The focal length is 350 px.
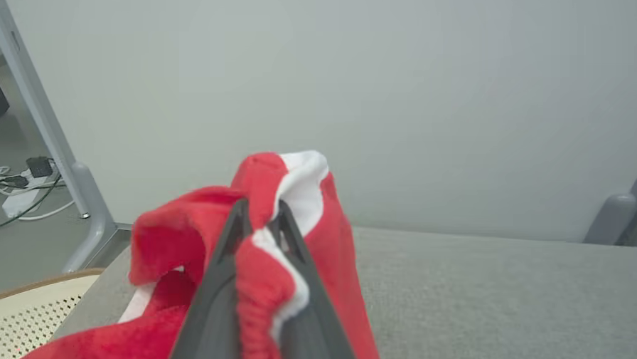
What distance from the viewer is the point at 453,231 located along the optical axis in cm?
64.3

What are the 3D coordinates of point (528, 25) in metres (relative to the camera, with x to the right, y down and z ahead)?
(0.252, -0.185, 0.454)

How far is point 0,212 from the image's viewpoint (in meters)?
0.93

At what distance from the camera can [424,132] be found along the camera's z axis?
0.55 metres

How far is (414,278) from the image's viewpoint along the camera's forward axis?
28.5cm

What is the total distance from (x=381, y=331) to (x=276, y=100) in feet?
1.29

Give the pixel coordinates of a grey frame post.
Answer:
(43, 104)

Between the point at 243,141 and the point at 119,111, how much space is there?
0.24m

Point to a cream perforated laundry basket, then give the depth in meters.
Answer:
(1,325), 0.510 meters

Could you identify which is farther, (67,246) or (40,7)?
(67,246)

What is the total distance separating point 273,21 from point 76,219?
825mm

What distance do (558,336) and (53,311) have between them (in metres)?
0.70

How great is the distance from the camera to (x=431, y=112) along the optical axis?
0.53 m

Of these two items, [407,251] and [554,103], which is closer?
[407,251]

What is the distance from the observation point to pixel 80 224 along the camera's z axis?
34.83 inches

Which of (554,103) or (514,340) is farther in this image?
(554,103)

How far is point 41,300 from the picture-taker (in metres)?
0.54

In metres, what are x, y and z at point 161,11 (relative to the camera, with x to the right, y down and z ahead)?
(-0.229, -0.246, 0.485)

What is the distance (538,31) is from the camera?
0.46 meters
